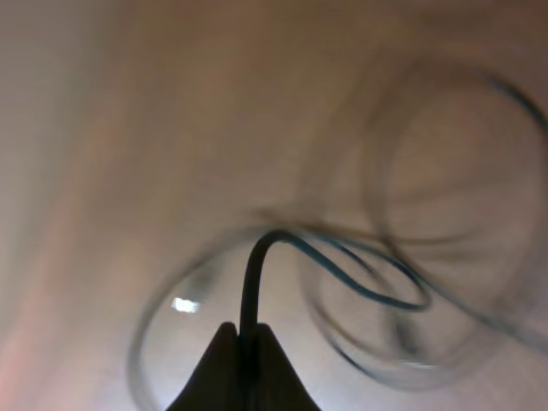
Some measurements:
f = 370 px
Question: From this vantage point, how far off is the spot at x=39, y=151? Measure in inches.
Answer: Approximately 16.7 in

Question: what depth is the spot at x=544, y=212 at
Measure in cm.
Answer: Approximately 23.6 cm

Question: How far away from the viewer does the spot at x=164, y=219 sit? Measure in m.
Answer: Approximately 0.367 m

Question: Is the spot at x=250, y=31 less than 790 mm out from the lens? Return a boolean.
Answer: True

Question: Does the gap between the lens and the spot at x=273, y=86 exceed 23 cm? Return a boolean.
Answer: True

